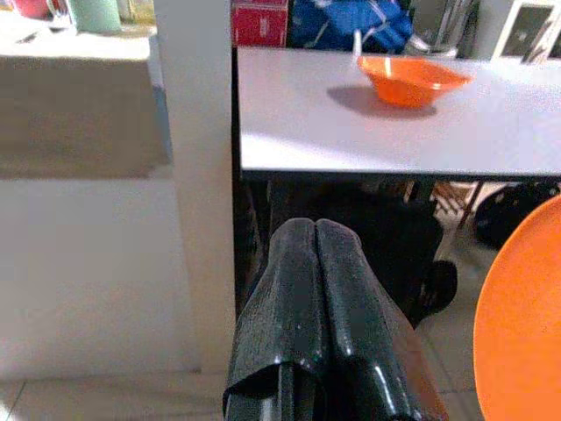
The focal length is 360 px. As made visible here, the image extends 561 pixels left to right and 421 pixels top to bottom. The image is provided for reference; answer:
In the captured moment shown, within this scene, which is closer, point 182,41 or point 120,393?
point 182,41

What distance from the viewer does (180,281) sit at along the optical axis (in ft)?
2.33

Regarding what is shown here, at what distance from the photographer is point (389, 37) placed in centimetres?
103.4

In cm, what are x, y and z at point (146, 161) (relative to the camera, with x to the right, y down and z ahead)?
(-20.4, -7.1, 52.6)

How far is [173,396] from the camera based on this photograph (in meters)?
0.85

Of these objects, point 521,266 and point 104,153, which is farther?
point 104,153

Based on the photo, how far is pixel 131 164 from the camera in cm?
52.4

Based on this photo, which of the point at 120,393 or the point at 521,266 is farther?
the point at 120,393

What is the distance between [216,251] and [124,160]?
234 millimetres

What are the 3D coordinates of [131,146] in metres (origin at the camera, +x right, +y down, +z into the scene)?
(-0.219, -0.091, 0.505)

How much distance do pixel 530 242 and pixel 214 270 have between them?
1.777 ft

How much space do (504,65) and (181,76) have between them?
992 millimetres

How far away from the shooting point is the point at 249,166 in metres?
0.42

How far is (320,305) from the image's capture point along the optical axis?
65 millimetres

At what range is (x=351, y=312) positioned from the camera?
62mm

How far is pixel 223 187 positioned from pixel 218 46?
0.21m

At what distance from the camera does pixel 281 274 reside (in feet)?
0.23

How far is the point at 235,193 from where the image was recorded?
613 mm

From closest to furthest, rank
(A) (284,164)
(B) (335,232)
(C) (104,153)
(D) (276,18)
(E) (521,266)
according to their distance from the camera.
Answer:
(B) (335,232), (E) (521,266), (A) (284,164), (C) (104,153), (D) (276,18)

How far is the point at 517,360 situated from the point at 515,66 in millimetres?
1064

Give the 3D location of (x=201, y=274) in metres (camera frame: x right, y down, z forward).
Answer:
(-0.164, 0.128, 0.700)

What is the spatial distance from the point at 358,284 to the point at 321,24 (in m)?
1.05

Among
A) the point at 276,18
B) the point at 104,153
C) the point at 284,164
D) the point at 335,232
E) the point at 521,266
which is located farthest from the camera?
the point at 276,18
